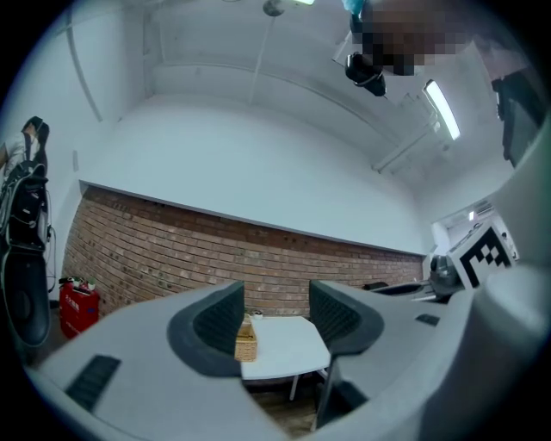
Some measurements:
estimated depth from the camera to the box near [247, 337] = 451 millimetres
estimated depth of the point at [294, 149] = 1315 millimetres
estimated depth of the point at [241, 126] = 1223 millimetres
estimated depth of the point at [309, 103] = 1402 millimetres
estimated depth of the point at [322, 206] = 1143 millimetres
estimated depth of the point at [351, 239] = 1111 millimetres
